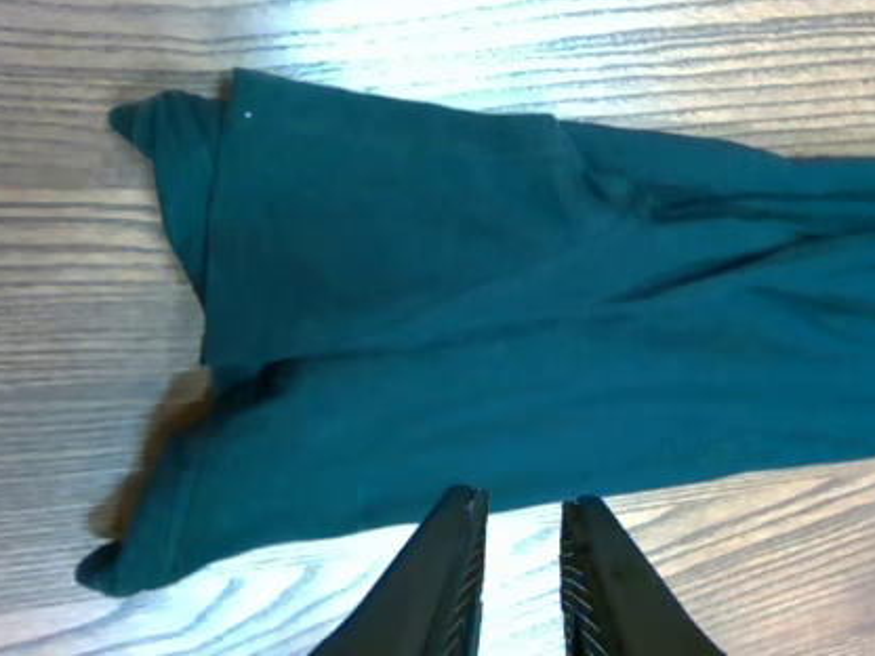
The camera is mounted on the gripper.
Q: The dark garment @ 547,310: nearer than 4.4 inches to the end effector's fingertips? (Y/N)
A: N
